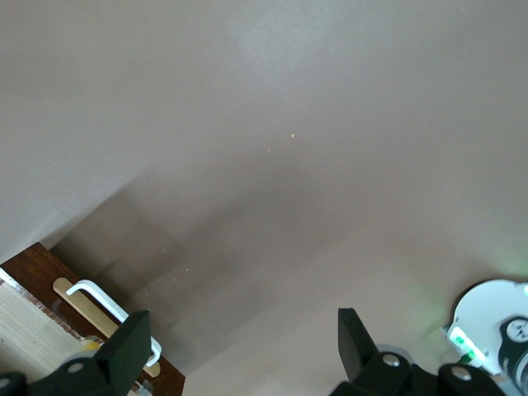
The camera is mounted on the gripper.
[INFO] L/R of the handle at (98, 297) w.r.t. gripper: left
[INFO] the handle at (98, 297) depth value: 18 in
